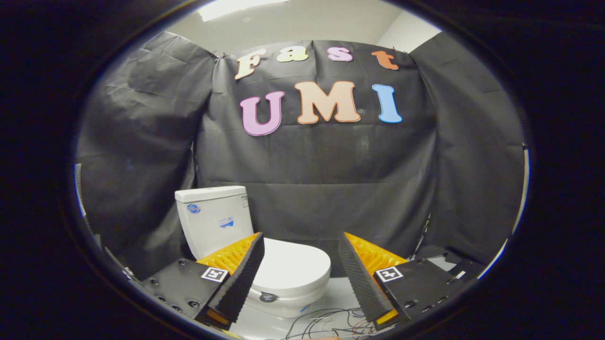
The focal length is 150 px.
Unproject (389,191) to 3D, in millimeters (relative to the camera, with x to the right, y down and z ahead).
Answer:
(466, 94, 763)

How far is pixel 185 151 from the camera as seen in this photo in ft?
2.454

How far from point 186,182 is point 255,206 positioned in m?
0.495

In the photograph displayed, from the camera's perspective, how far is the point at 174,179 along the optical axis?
0.664 meters

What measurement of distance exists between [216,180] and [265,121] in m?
0.515

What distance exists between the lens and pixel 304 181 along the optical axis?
2.721 feet

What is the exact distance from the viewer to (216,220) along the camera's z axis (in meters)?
0.541

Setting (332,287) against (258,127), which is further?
(258,127)

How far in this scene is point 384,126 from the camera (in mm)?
723

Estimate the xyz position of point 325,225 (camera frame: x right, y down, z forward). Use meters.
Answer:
(0.115, 0.313, 0.821)

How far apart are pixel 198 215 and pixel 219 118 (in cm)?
74.1

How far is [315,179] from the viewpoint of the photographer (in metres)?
0.821

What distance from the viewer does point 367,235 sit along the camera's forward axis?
78.1cm

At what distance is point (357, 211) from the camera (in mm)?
797

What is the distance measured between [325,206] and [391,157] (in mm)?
471

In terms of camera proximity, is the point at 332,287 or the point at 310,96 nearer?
the point at 332,287

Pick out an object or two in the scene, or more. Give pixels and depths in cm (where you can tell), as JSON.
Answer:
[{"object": "toilet", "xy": [291, 264]}, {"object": "black cloth wall", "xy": [321, 174], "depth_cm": 81.3}, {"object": "ceiling panel", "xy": [241, 6]}]
